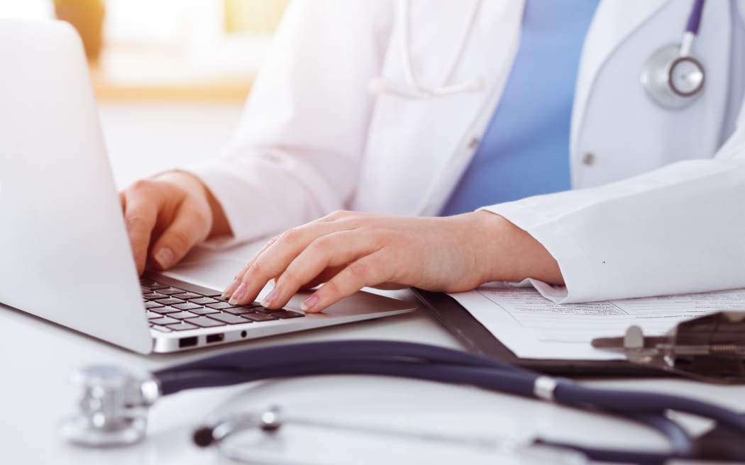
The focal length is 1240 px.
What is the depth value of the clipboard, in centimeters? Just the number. 77.7
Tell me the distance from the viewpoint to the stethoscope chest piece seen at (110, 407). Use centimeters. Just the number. 66.2
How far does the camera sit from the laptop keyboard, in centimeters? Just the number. 87.3
